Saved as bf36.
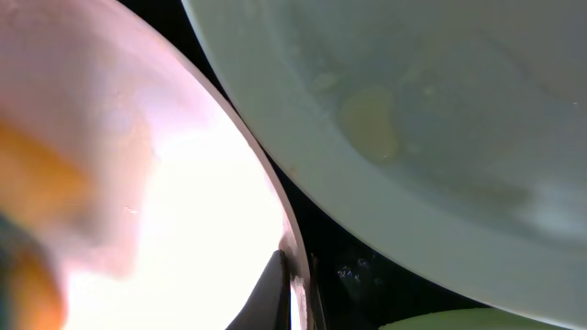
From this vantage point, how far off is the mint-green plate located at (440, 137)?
8.0 centimeters.
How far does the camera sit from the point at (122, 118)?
9.3 centimeters.
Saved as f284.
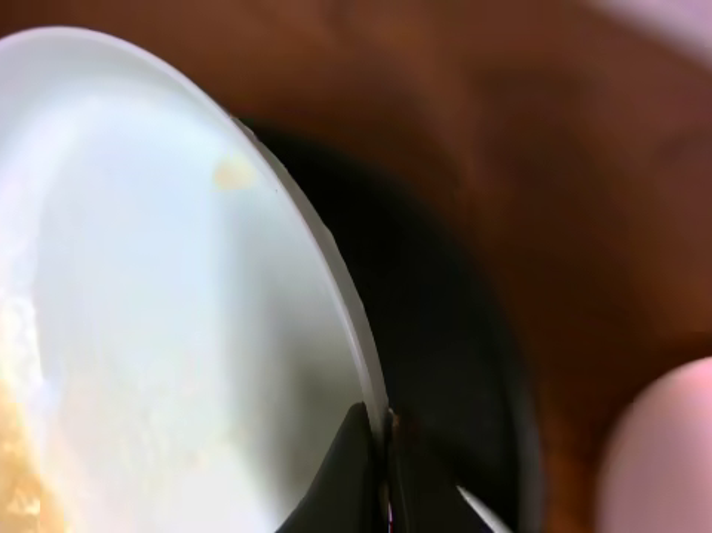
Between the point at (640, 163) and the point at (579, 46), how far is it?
8.7 centimeters.
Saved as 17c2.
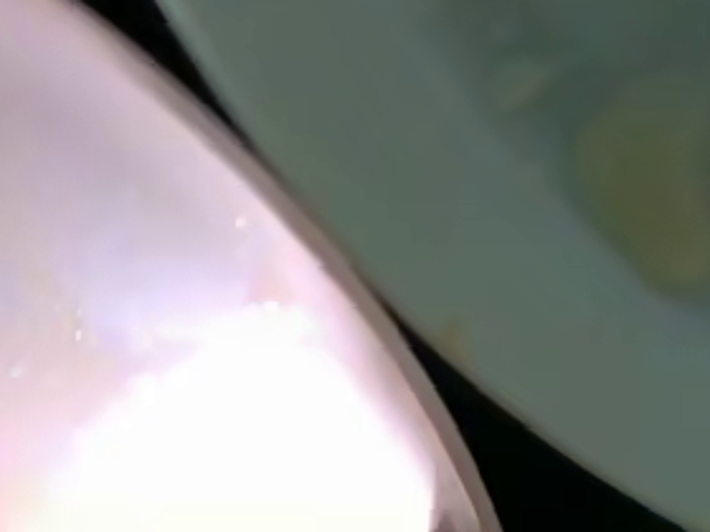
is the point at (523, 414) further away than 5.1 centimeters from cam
Yes.
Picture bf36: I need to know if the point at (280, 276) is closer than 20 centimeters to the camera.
Yes.
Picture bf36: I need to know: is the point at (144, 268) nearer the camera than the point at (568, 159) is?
No.
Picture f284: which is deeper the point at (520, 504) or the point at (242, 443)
The point at (520, 504).
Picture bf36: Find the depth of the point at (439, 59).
7.3 centimeters.
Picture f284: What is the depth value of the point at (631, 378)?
28.0 centimeters.
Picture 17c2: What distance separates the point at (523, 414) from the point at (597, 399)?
0.7 centimeters.
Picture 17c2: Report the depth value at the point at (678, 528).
8.2 centimeters.
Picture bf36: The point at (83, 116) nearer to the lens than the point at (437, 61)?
No.
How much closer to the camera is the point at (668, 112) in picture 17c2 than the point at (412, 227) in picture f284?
20.3 centimeters.
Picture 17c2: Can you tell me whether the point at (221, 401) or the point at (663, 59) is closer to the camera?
The point at (663, 59).
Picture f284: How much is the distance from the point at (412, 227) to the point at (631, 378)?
15.8 centimeters.
